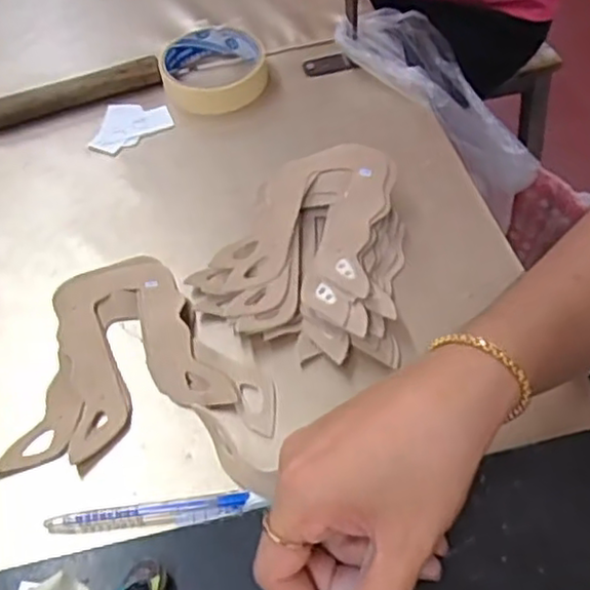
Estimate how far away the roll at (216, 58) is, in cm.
58.1
